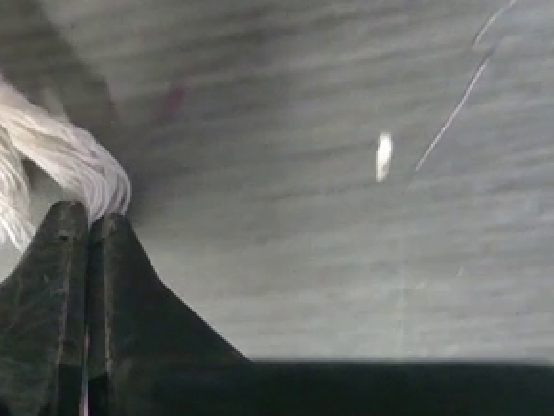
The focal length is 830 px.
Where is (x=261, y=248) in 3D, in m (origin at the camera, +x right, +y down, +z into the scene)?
(-0.003, 0.007, 0.151)

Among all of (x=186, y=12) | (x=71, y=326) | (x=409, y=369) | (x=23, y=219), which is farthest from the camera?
(x=23, y=219)

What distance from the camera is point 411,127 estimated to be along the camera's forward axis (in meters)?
0.135

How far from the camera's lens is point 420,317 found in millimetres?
157

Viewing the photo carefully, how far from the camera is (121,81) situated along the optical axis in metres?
0.134

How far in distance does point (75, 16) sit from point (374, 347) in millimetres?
82

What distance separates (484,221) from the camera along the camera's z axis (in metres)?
0.144

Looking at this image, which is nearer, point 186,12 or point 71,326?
point 71,326

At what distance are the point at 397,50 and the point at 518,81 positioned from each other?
1.8 centimetres

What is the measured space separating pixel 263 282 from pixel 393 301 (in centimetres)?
2.3

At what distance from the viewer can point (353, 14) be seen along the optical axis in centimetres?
12.5

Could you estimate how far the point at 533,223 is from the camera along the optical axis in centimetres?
14.3

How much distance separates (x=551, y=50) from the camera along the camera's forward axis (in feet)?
0.414

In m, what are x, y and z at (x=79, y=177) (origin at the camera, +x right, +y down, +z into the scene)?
(-0.033, -0.005, 0.137)

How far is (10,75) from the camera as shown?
0.134 metres

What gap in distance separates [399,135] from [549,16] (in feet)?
0.090

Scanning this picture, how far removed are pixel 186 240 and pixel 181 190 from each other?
1.1 centimetres

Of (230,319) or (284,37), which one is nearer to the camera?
(284,37)

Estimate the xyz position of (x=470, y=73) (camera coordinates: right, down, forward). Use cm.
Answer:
(2.8, -2.0, 12.9)

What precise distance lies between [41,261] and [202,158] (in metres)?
0.038

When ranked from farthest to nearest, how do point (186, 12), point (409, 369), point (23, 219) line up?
point (23, 219), point (186, 12), point (409, 369)

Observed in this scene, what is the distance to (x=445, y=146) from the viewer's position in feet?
0.448

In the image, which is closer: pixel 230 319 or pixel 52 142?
pixel 52 142
